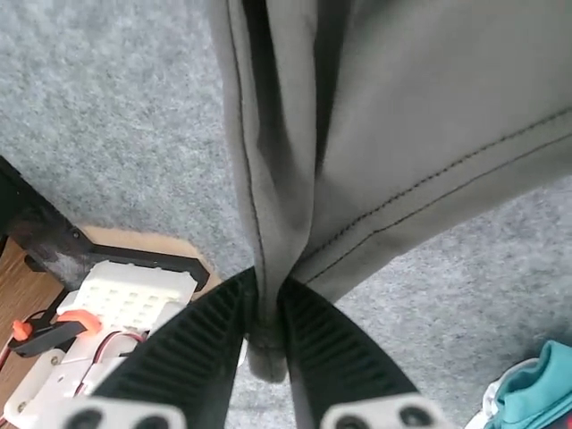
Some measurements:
From this vantage point, how far off is the shirt seen at column 402, row 107? Round it. Tell me briefly. Estimated at 0.14 m.
Who's closer to the camera, pixel column 73, row 218 or pixel column 432, row 125? Tell me briefly. Pixel column 432, row 125 is nearer.
What's the camera depth reading for pixel column 463, row 22? Round it. Tell me briefly. Approximately 0.12 m.
Estimate the distance from the camera to pixel column 130, row 176. Round it. Tell me briefly. Estimated at 0.19 m.
